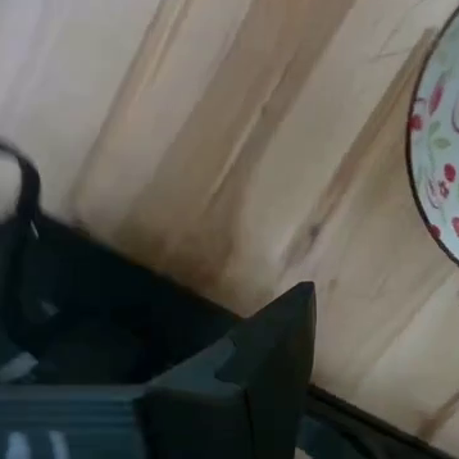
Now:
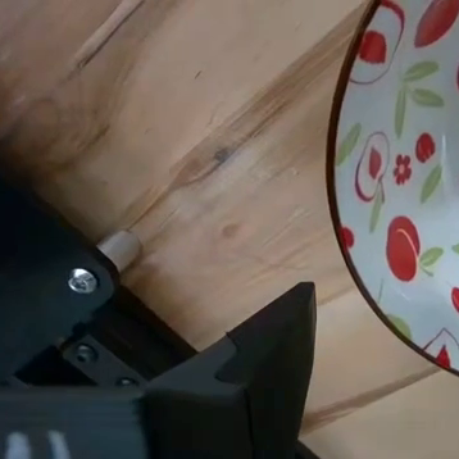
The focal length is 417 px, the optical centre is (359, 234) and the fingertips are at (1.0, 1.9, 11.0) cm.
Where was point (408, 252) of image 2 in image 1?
out of view
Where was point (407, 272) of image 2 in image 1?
out of view
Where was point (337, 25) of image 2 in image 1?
[380, 101]
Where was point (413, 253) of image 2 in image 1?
out of view
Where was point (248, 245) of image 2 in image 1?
[348, 289]
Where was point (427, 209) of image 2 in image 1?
out of view
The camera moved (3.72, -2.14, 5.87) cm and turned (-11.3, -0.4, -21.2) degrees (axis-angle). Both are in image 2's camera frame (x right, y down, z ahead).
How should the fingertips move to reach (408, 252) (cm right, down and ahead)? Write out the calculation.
Same point in image 1: out of view, so can't triangulate
Estimated depth ~ 14.5 cm
Right of the camera = (x - centre x) * depth / focal length = (408 - 359) * 14.5 / 417 = 1.7 cm
Down from the camera = (y - centre y) * depth / focal length = (252 - 234) * 14.5 / 417 = 0.6 cm
Offset = (right, down, depth) - fingertips = (1.7, 0.6, 14.5) - (1.0, 1.9, 11.0) = (0.7, -1.3, 3.5) cm
Between the fingers? no
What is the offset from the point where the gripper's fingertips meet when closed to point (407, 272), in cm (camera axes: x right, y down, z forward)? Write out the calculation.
Same point in image 1: out of view, so can't triangulate
Estimated depth ~ 14.5 cm
Right of the camera = (x - centre x) * depth / focal length = (407 - 359) * 14.5 / 417 = 1.7 cm
Down from the camera = (y - centre y) * depth / focal length = (272 - 234) * 14.5 / 417 = 1.3 cm
Offset = (right, down, depth) - fingertips = (1.7, 1.3, 14.5) - (1.0, 1.9, 11.0) = (0.7, -0.6, 3.5) cm
Between the fingers? no
